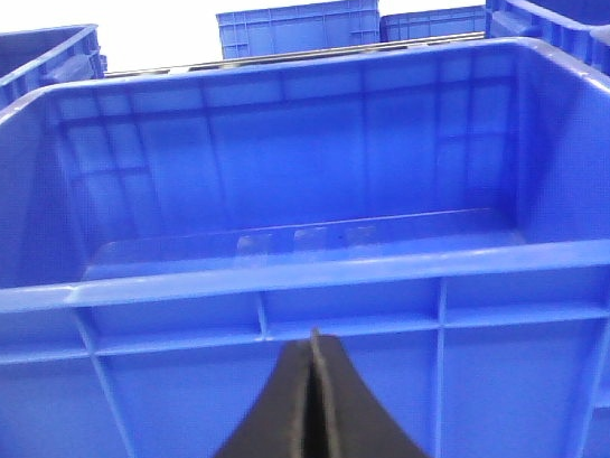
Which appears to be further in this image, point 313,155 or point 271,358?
point 313,155

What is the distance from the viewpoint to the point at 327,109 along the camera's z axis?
47.4cm

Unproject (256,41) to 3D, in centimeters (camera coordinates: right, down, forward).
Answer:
(-11.9, -46.1, 136.0)

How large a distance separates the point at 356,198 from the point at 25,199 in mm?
278

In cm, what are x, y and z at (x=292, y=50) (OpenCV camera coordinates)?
(-3.1, -44.4, 137.2)

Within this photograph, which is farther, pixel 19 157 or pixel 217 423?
pixel 19 157

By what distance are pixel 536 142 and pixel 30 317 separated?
378mm

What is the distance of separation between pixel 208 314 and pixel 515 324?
11.6 centimetres

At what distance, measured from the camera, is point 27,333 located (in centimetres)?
21.1

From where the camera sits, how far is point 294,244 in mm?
504

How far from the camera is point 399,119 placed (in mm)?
479

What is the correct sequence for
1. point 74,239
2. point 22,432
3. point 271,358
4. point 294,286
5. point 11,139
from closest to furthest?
1. point 294,286
2. point 271,358
3. point 22,432
4. point 11,139
5. point 74,239

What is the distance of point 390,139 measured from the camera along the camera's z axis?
0.489 meters

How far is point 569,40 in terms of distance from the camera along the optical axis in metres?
0.488

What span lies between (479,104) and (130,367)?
373 mm

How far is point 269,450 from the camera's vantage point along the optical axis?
0.074m

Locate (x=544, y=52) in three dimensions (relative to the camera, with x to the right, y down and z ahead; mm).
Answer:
(180, -133, 414)

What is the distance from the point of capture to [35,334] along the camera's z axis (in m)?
0.212

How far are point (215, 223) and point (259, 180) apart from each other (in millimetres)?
63

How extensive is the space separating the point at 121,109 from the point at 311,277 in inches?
13.49

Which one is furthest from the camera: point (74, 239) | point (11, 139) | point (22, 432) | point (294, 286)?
point (74, 239)

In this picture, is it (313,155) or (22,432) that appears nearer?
(22,432)

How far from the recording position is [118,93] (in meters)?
0.469
